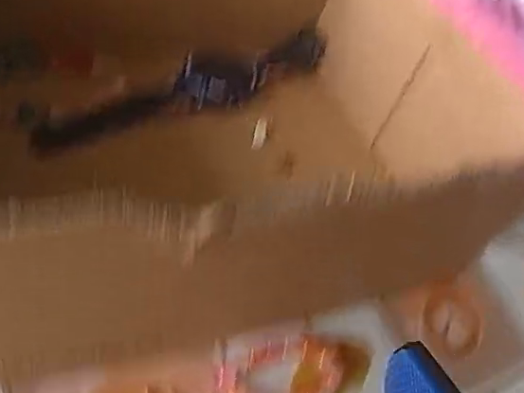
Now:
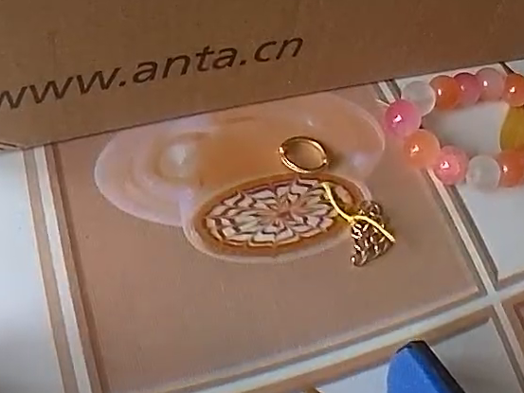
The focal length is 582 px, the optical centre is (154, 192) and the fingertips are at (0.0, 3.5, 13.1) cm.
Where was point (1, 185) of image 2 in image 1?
out of view
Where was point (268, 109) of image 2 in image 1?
[141, 364]
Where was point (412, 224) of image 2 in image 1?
out of view
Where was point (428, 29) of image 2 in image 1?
[248, 321]
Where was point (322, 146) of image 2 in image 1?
out of view
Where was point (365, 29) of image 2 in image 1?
[205, 327]
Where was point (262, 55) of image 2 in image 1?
[139, 341]
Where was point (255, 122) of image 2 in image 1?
[131, 377]
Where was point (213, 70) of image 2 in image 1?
[108, 348]
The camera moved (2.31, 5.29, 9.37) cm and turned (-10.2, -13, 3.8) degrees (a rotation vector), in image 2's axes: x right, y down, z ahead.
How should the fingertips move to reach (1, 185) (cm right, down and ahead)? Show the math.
Match in image 1: out of view, so can't triangulate
Estimated depth ≈ 14.1 cm
Right of the camera = (x − centre x) × depth ÷ focal length = (1 − 154) × 14.1 ÷ 582 = -3.7 cm
Down from the camera = (y − centre y) × depth ÷ focal length = (185 − 192) × 14.1 ÷ 582 = -0.2 cm
From the fingertips = (right, down, depth) − fingertips = (-3.7, -0.2, 14.1) − (0.0, 3.5, 13.1) = (-3.7, -3.7, 1.0) cm
Would closing now pinch that exact spot? no
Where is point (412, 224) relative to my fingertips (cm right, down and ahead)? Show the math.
Match in image 1: out of view, so can't triangulate
Estimated depth ≈ 13.4 cm
Right of the camera ≈ 6.4 cm
Down from the camera ≈ 0.8 cm
From the fingertips = (right, down, depth) − fingertips = (6.4, 0.8, 13.4) − (0.0, 3.5, 13.1) = (6.4, -2.7, 0.3) cm
Would closing now pinch that exact spot? no
